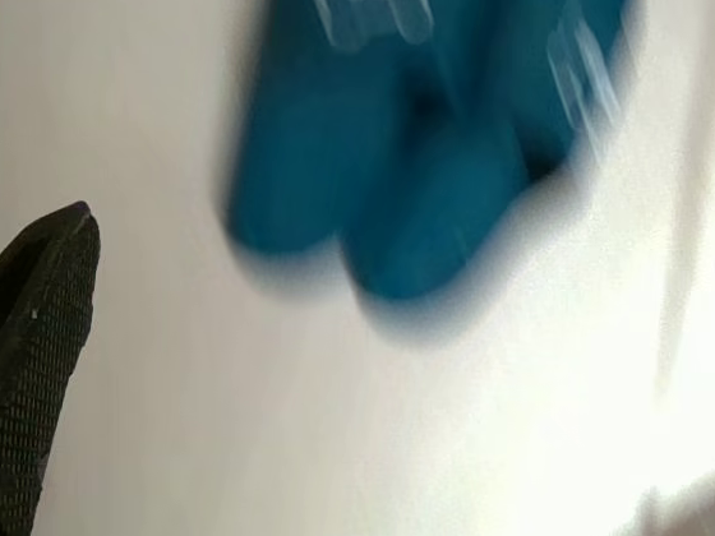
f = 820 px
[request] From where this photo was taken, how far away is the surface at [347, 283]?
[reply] around 51.6 centimeters
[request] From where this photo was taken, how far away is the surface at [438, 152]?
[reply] around 47.6 centimeters
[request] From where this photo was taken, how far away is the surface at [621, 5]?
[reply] around 47.3 centimeters
